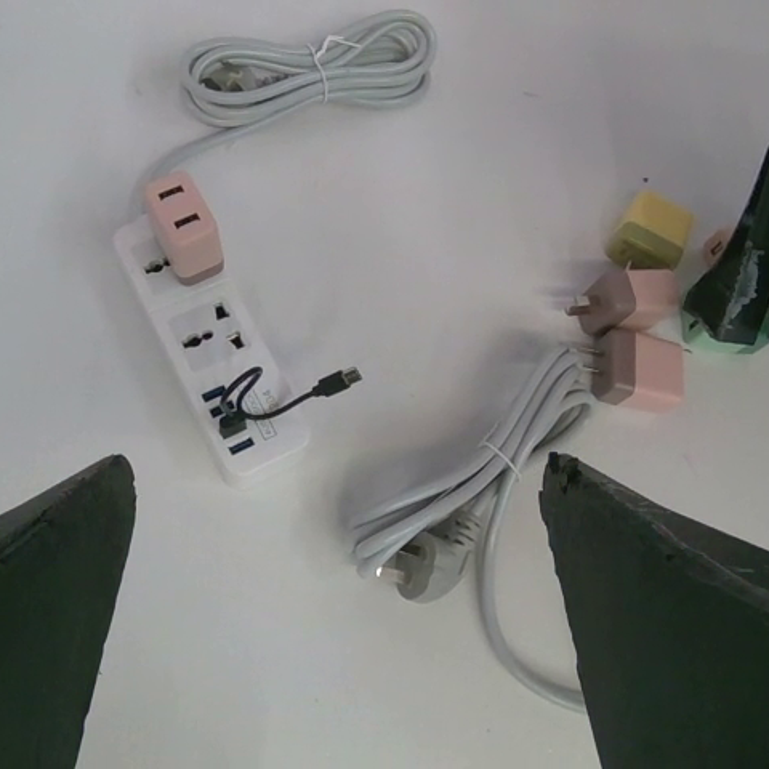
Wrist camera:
To drag the white power strip toward the middle of the image, which side of it do you hold, right or left?
[A] right [B] left
Answer: A
Using clock directions with 12 straight ahead, is the yellow plug nearer 3 o'clock or 9 o'clock for someone in front of the camera facing it?
[A] 3 o'clock [B] 9 o'clock
Answer: B
Tap the white power strip on its left side, camera view. Does the white power strip end up farther or closer, relative to the yellow plug?
[A] closer [B] farther
Answer: A
